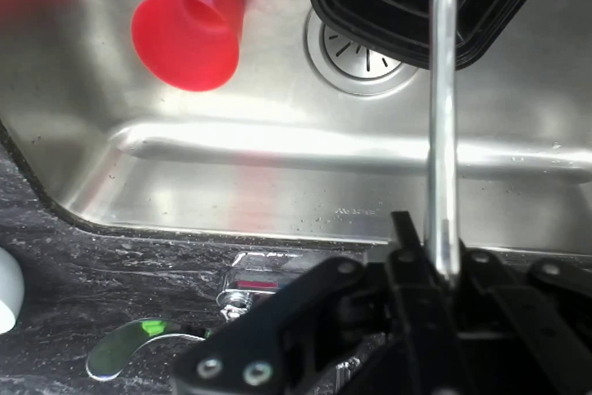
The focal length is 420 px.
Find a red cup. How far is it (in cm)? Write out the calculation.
Pixel: (190, 44)
Edge pixels: (131, 35), (241, 35)
Span in pixels = 241 − 131 = 110 px
Actual span ≈ 7.7 cm
Depth = focal length × actual span / span in pixels = 420 × 7.7 / 110 = 29.4 cm
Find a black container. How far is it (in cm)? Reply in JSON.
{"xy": [398, 37], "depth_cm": 33.9}
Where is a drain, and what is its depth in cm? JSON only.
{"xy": [357, 61], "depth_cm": 41.0}
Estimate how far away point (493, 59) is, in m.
0.39
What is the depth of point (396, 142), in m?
0.45
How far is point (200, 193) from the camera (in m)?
0.43
